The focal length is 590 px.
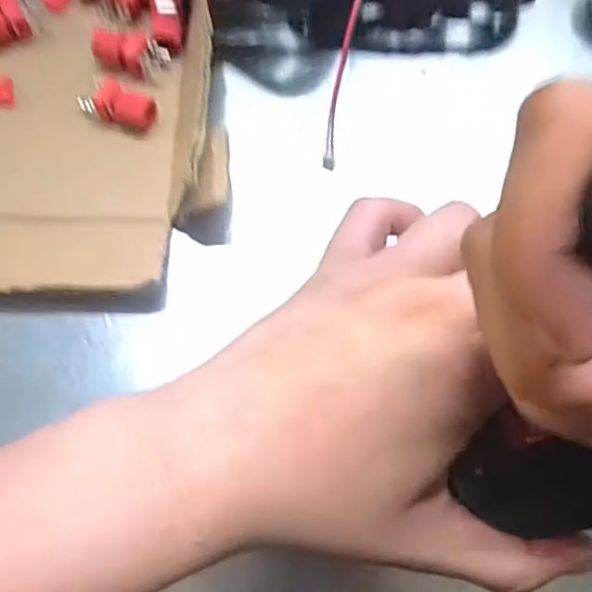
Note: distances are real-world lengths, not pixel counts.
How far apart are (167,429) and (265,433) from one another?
0.099 ft

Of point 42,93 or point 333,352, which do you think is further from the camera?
point 42,93

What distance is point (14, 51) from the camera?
279mm

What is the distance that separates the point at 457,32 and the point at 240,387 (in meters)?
0.22

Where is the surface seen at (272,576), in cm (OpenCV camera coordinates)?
(-1.2, 13.9, 29.3)

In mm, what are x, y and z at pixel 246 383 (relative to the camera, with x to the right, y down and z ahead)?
(-15, 27, 181)

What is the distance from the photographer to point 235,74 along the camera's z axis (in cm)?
28.9

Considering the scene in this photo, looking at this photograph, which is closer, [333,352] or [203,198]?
[333,352]

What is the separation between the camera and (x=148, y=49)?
266mm

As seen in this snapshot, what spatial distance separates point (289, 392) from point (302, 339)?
0.061 feet

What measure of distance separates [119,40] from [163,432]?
18.2cm

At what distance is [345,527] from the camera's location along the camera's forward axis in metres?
0.17

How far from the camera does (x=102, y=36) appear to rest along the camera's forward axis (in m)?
0.26

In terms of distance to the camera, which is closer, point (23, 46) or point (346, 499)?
point (346, 499)

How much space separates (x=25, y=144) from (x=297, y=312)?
0.597 feet

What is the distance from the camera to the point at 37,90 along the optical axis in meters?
0.29

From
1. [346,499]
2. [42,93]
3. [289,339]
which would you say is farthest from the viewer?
[42,93]

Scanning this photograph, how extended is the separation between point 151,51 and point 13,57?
0.07 meters

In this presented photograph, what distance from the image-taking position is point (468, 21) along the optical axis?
0.30 meters

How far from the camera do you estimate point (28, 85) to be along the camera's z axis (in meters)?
0.29

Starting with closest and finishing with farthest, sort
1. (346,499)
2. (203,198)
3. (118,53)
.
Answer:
(346,499) < (203,198) < (118,53)

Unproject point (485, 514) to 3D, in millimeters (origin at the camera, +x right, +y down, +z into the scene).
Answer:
(61, 71, 191)

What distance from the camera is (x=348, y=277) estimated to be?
20.0 centimetres
